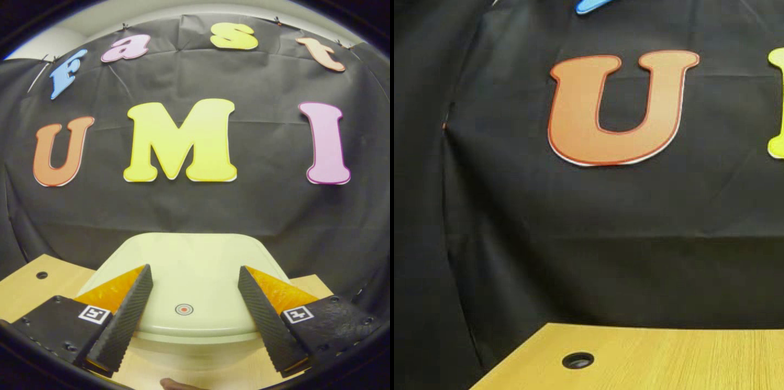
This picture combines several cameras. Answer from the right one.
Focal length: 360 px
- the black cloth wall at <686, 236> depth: 0.587m.
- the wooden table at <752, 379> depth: 0.359m.
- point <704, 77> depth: 0.605m.
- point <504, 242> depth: 0.716m.
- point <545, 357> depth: 0.528m.
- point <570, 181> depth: 0.664m.
